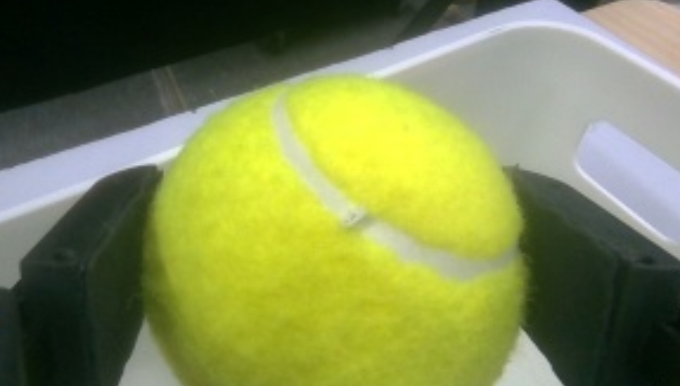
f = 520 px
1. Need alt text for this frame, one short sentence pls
A bright yellow tennis ball sits between two black gripper fingers above a white bin.
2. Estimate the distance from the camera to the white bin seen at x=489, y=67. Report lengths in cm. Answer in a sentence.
It's 16.7 centimetres away.
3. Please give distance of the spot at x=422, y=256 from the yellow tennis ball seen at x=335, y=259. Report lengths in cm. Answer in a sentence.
That's roughly 1.3 centimetres.
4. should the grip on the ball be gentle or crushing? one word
Gentle
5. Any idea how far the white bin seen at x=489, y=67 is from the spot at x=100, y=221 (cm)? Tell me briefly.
Straight line: 13.2 centimetres.
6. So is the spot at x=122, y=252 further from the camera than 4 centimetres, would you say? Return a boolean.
True
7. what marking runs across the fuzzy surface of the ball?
A curved whitish seam line
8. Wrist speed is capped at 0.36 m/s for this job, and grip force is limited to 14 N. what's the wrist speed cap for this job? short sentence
The wrist speed is capped at 0.36 m/s.
